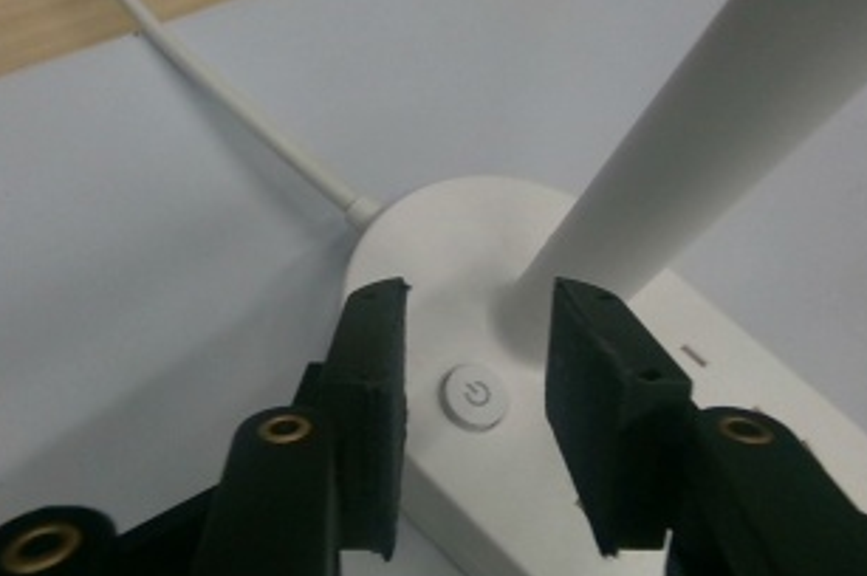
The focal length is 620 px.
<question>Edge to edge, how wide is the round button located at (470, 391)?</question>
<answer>16 millimetres</answer>
